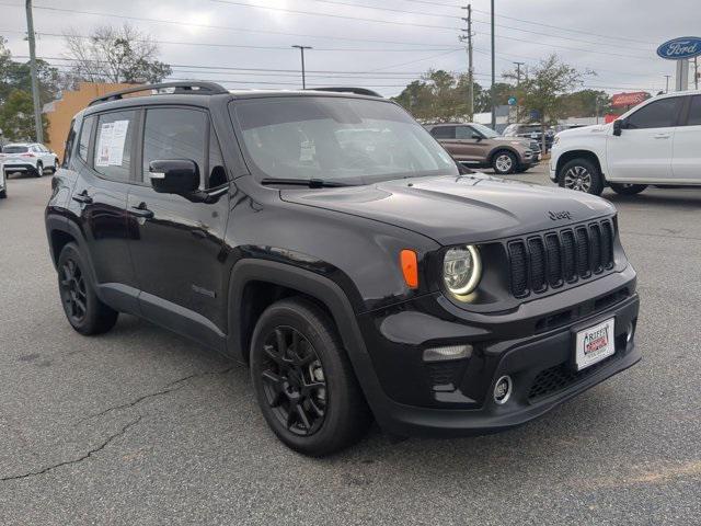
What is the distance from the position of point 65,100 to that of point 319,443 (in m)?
56.1

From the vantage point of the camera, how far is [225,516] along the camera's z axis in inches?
104

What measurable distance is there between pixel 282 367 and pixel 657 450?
1822mm

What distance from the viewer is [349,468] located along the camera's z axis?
297cm

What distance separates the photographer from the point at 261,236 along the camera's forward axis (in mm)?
3123

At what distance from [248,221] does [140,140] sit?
4.70ft

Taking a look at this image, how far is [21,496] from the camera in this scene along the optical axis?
2830 mm

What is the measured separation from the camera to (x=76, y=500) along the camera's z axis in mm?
2793

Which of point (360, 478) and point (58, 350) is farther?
point (58, 350)

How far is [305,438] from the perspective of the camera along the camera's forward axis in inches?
119

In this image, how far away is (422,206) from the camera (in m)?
2.93

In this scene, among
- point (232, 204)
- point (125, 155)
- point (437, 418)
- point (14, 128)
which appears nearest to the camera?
point (437, 418)

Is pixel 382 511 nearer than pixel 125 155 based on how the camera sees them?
Yes

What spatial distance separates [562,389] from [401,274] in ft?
3.06

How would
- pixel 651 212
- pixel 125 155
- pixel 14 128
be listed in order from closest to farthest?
pixel 125 155
pixel 651 212
pixel 14 128

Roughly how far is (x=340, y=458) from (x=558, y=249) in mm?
1414

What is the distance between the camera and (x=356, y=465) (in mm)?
2992

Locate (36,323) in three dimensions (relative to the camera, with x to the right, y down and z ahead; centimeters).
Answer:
(-273, 53, 555)

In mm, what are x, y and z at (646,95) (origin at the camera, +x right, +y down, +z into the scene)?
(27168, -15317, 58438)

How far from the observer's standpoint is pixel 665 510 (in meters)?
2.53

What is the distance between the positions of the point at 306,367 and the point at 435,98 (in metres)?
44.3

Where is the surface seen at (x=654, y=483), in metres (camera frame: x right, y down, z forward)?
(1.30, 0.94, 2.72)

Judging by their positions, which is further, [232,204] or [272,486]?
[232,204]
